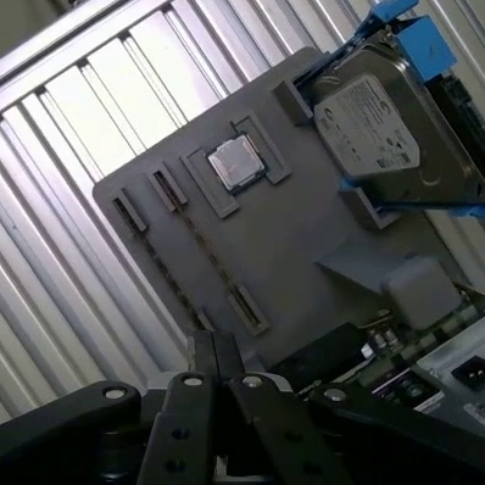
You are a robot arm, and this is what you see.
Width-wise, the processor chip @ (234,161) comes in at 3.3 cm.
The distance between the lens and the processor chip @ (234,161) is 35.7 cm.
